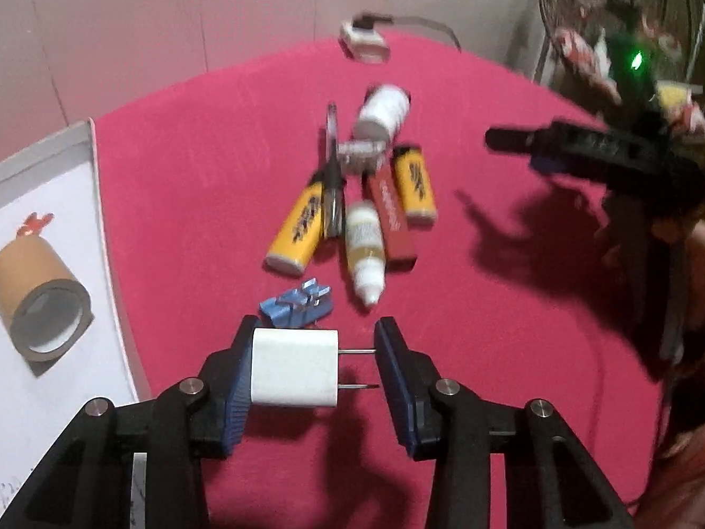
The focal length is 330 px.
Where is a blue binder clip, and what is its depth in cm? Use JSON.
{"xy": [296, 309], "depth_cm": 15.0}
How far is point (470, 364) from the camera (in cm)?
14.6
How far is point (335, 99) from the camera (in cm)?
31.7
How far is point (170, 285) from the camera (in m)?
0.171
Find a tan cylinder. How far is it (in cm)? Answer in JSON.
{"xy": [43, 304], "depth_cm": 12.8}
